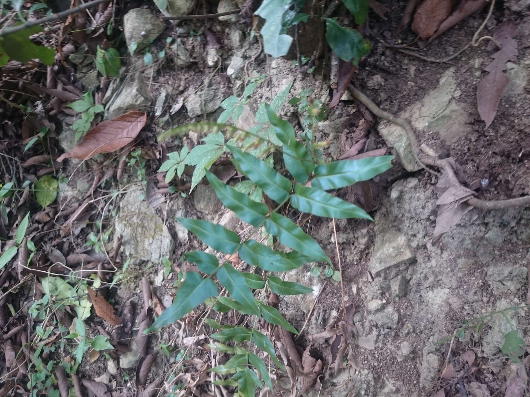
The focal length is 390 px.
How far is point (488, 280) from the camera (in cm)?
50.2
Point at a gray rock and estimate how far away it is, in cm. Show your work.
Pixel: (428, 119)
Opposite edges: (395, 147), (455, 90)
Size in pixels = sqrt((455 - 395)^2 + (147 - 90)^2) = 83 px
Actual size ≈ 11.7 cm
Distance from the camera = focal length * actual size / size in pixels = 390 * 11.7 / 83 = 55.0 cm
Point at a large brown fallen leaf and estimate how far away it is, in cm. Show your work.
Pixel: (497, 72)
Opposite edges: (486, 127), (511, 20)
Size in pixels = sqrt((511 - 486)^2 + (127 - 20)^2) = 110 px
Actual size ≈ 14.4 cm
Distance from the camera = focal length * actual size / size in pixels = 390 * 14.4 / 110 = 51.1 cm
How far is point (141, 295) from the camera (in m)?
0.796
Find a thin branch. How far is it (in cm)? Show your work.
Pixel: (200, 17)
Opposite edges: (161, 19), (240, 12)
Size in pixels = sqrt((240 - 161)^2 + (19 - 12)^2) = 79 px
Actual size ≈ 15.5 cm
Distance from the camera = focal length * actual size / size in pixels = 390 * 15.5 / 79 = 76.5 cm
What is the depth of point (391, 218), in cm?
57.3
